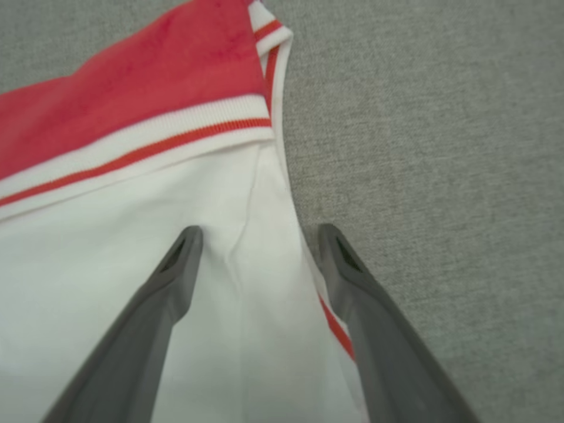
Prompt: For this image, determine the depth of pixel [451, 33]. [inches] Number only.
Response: 5

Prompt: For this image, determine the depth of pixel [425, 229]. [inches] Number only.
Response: 4

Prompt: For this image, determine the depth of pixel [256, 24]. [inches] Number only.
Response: 4

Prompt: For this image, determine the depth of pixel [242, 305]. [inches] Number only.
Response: 4

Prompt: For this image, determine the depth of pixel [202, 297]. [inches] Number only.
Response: 4

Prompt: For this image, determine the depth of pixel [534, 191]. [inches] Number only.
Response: 4

